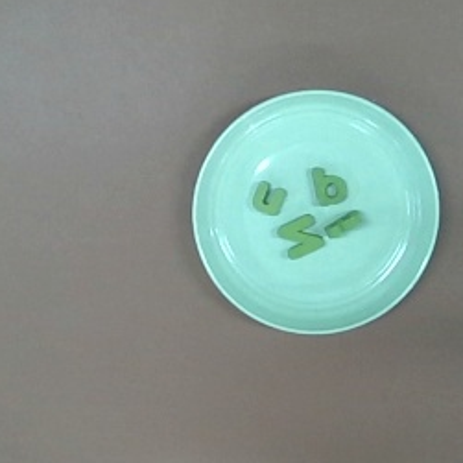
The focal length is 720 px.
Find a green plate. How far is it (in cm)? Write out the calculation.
Pixel: (316, 187)
Edges: (192, 212), (438, 212)
Apparent size = 438 - 192 = 246 px
True size ≈ 20.0 cm
Distance = focal length * true size / apparent size = 720 * 20.0 / 246 = 58.5 cm
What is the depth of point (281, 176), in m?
0.60
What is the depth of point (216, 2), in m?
0.58
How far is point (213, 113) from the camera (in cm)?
59.8
